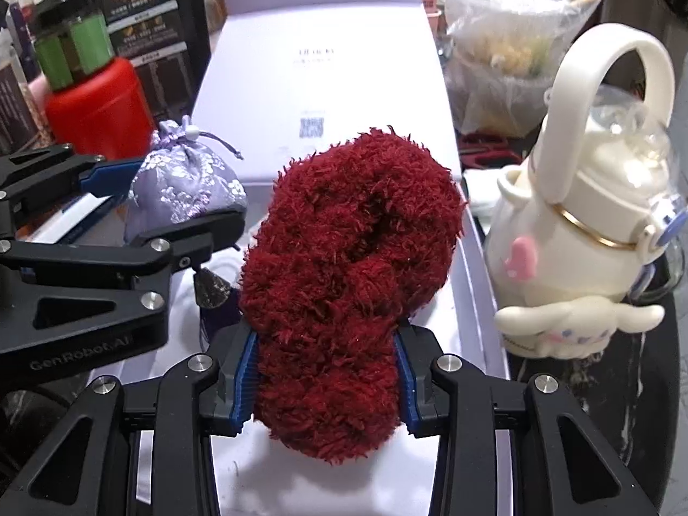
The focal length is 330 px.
Measuring how far the dark red fuzzy scrunchie is from the white kettle-shaped toy, with the tape's end hooked on the white kettle-shaped toy, which way does the tape run across the photo: right or left?
left
Taking horizontal pixel position as a number rising toward the right, does the white kettle-shaped toy score lower than the dark red fuzzy scrunchie?
no
